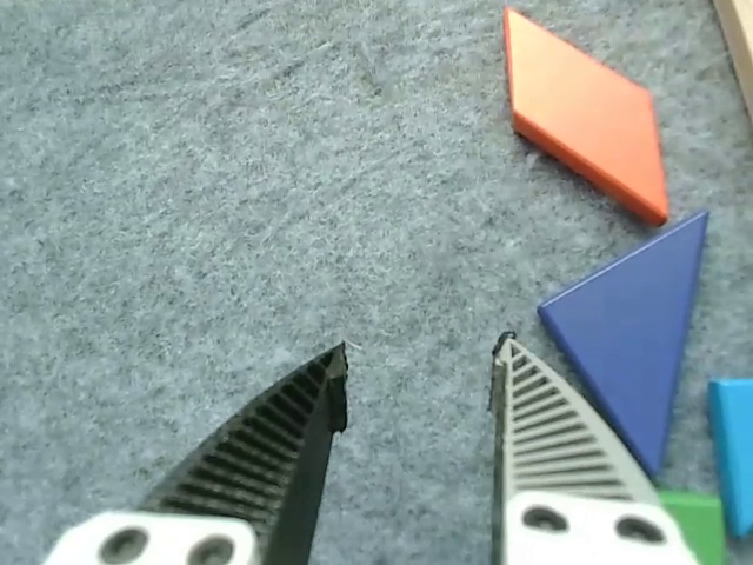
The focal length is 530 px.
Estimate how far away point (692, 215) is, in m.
0.131
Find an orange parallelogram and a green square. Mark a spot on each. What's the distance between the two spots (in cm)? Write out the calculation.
Orange parallelogram: pixel (590, 117), depth: about 14.0 cm
Green square: pixel (697, 512), depth: about 11.7 cm
Offset in the image plane: about 9.5 cm
Depth offset = 14.0 - 11.7 = 2.3 cm
Total distance = sqrt(offset in the image plane^2 + depth offset^2) = sqrt(9.5^2 + 2.3^2) = 9.8 cm
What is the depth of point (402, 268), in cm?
15.4
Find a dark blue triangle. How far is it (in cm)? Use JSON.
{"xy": [620, 323], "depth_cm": 12.9}
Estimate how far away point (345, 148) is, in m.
0.166
